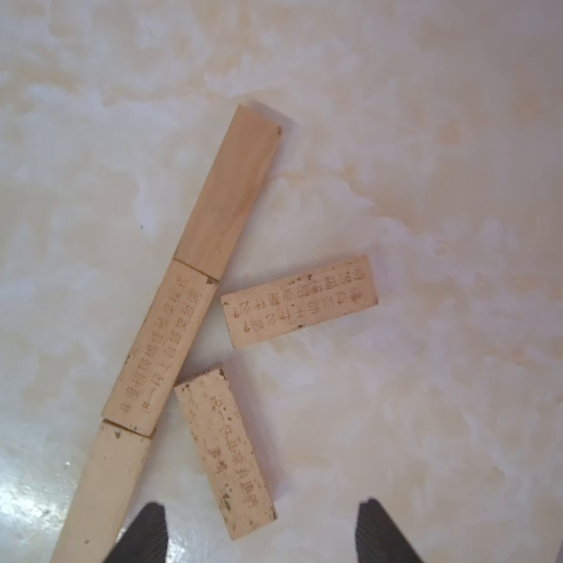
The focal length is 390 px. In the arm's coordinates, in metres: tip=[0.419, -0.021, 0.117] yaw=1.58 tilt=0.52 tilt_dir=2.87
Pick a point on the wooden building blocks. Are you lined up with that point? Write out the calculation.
Wooden building blocks: pixel (163, 348)
Spot straight below the gripper: (228, 424)
Offset right in the picture ≈ -0.031 m
Offset up in the picture ≈ 0.034 m
Picture right, in the arm's axes = (cos(yaw), sin(yaw)) = (cos(1.58), sin(1.58)) = (-0.009, 1.000)
Picture up, in the arm's axes = (-sin(yaw), cos(yaw)) = (-1.000, -0.009)
Move = offset right * picture right + offset up * picture up = -0.031 * (-0.009, 1.000) + 0.034 * (-1.000, -0.009) = (-0.034, -0.031) m
New position = tip + move = (0.419, -0.021) + (-0.034, -0.031) = (0.385, -0.052) m
Distance to move = sqrt((-0.034)^2 + (-0.031)^2) = 0.046 m
Lined up (within 0.02 m)? 0.046 >= 0.02, so no
